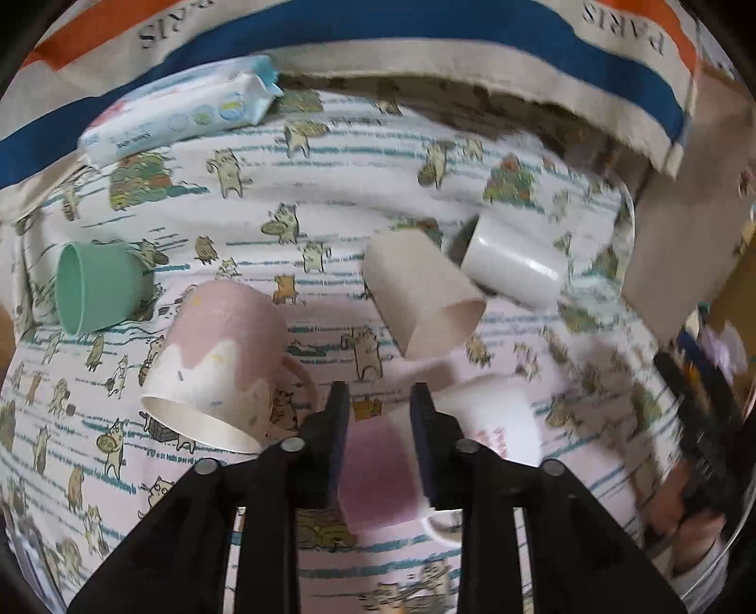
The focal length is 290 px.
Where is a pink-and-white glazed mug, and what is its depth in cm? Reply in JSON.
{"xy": [221, 349], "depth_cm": 13.7}
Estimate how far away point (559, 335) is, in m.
0.290
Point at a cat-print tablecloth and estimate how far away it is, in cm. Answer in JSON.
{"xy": [358, 156], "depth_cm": 23.5}
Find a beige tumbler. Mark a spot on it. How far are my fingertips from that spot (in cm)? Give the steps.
Where the fingertips would meet: at (375, 391), depth ≈ 13.1 cm
Beige tumbler: at (420, 297), depth ≈ 20.5 cm
Ahead = object depth - fingertip depth = 20.5 - 13.1 = 7.4 cm
Right of the fingertips ≈ 3.2 cm
Down from the fingertips ≈ -4.8 cm
Total distance = √(ahead² + right² + down²) = √(7.4² + 3.2² + (-4.8)²) = 9.4 cm
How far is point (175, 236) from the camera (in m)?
0.239
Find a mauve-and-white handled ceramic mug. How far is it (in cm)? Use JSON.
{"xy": [380, 474], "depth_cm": 11.6}
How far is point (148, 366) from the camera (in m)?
0.191
